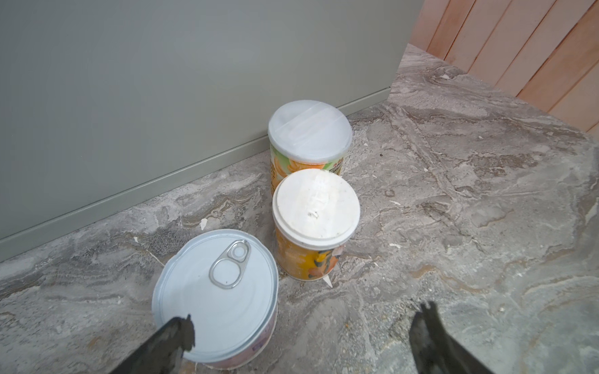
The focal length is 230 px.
1. How far back is pixel 81,261 relative to the pull-tab can @ 217,296, as seen by the camera?
6.2 centimeters.
2. Give the depth of pixel 339,259 relative to the camera.
22.2 centimeters.
3. distance camera pixel 419,316
8.9 centimeters.
4. How far is pixel 194,48 located from the pull-tab can @ 217,296?
17.7 centimeters.
